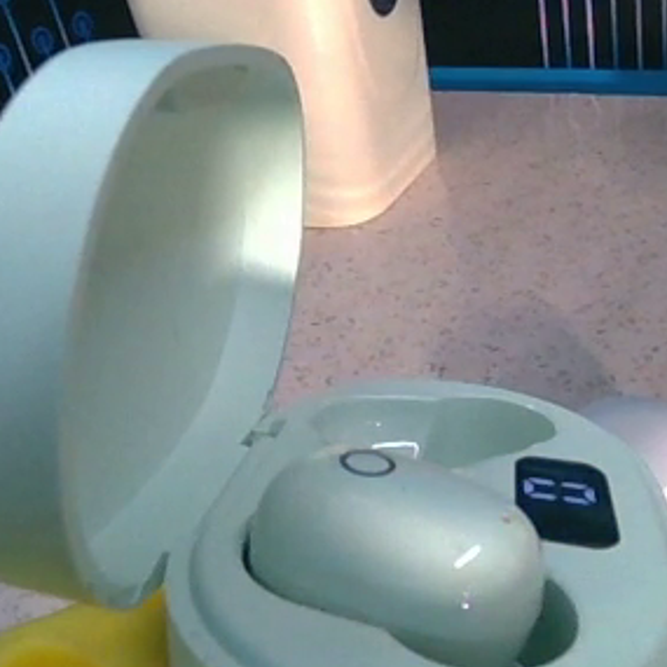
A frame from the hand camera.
### Determine the length of the seated earbud.
[A] 2 cm
[B] 4 cm
A

### Tell me the distance between the camera and the seated earbud.
[A] 3 cm
[B] 12 cm
[C] 6 cm
C

### What's the 3D distance the seated earbud at [373, 537] to the charging case at [113, 307]?
[A] 3 cm
[B] 6 cm
A

